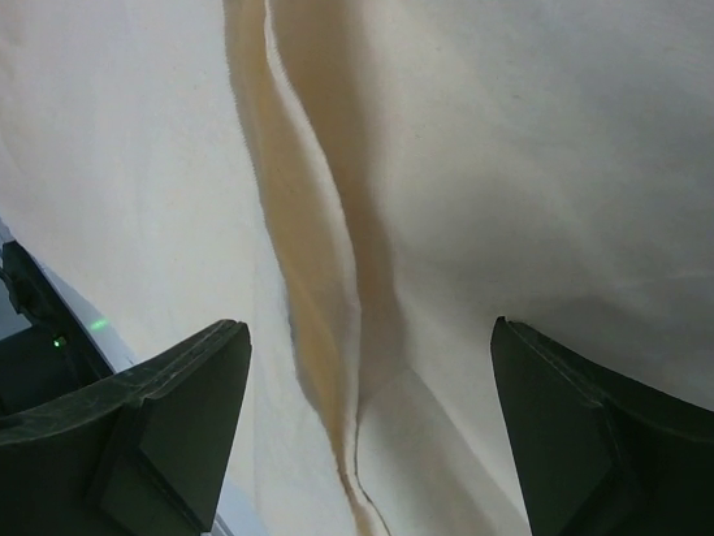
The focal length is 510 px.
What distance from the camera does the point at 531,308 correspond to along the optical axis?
140 millimetres

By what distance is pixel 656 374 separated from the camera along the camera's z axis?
124 millimetres

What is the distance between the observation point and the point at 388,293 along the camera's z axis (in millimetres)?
171

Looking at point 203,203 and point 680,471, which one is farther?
point 203,203

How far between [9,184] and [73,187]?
0.12m

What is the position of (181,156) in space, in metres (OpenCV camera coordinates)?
(-0.075, -0.047, 0.219)

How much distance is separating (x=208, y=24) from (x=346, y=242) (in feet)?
0.30

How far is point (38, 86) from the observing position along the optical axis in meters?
0.28

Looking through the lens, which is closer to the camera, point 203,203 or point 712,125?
point 712,125

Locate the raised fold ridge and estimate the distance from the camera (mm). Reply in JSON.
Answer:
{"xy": [315, 249], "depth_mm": 174}

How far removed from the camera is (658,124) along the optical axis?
0.339 ft

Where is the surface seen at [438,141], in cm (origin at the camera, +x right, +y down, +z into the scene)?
(2.2, -3.4, 13.7)

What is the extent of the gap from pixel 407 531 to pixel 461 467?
5.3 cm

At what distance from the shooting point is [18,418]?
78 millimetres

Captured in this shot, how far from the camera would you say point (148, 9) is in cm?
19.5

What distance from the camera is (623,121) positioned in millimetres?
107

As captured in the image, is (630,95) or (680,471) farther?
(630,95)

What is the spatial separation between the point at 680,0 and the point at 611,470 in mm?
86
